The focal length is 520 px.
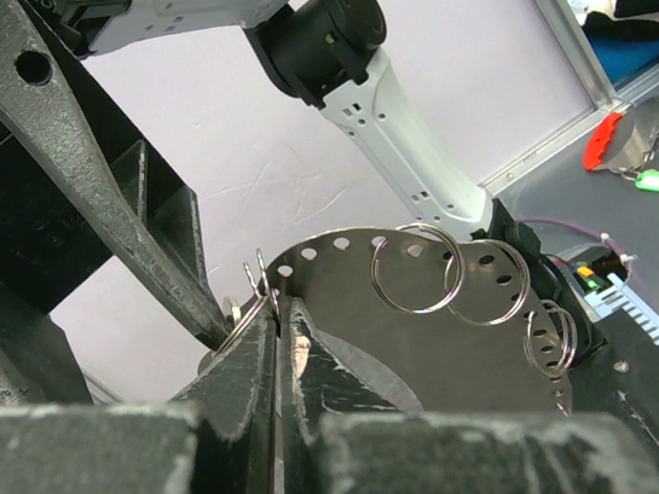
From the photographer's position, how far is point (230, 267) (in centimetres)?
90.2

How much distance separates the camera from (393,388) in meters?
0.177

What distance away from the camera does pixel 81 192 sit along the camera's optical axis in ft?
0.377

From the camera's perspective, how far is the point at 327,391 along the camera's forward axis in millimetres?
84

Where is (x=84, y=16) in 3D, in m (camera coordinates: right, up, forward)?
(-0.122, 0.115, 0.248)

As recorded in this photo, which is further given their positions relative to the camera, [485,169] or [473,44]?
[485,169]

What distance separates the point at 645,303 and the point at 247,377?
0.532 m

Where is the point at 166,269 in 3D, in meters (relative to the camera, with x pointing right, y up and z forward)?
(-0.037, -0.005, 0.117)

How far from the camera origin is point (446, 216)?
1.641 feet

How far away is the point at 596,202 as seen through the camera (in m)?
0.663

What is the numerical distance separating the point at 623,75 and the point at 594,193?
9.52 inches

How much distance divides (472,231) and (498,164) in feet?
1.244

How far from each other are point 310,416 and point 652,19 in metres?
0.861

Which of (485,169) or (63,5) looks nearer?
(63,5)

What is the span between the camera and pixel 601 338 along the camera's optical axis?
515mm

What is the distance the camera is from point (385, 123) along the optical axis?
450mm

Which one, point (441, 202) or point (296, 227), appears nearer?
point (441, 202)
